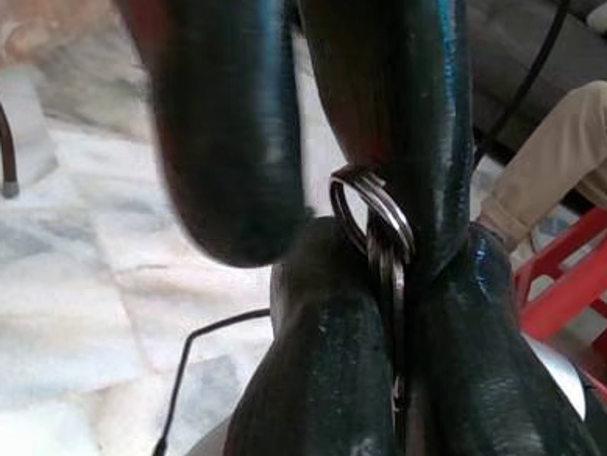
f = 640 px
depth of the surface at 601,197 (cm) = 120.3
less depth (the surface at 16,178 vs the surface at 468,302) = surface at 468,302
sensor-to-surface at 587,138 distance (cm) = 115.5
